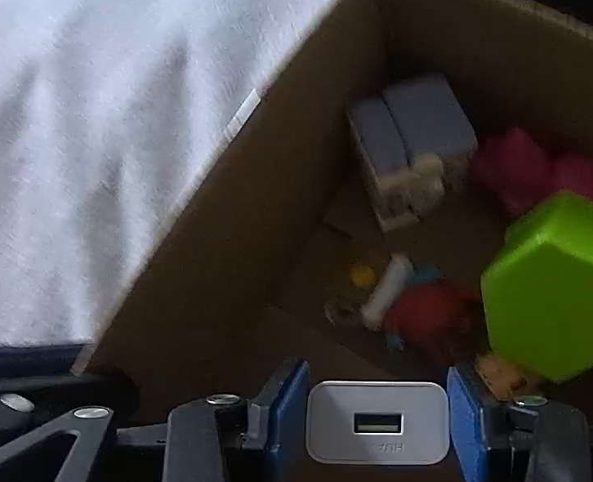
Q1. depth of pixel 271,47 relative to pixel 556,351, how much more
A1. 14.3 cm

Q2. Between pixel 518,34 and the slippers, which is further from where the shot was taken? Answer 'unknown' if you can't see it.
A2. unknown

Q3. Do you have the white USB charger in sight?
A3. yep

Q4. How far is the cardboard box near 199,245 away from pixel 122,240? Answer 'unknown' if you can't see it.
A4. 11.6 cm

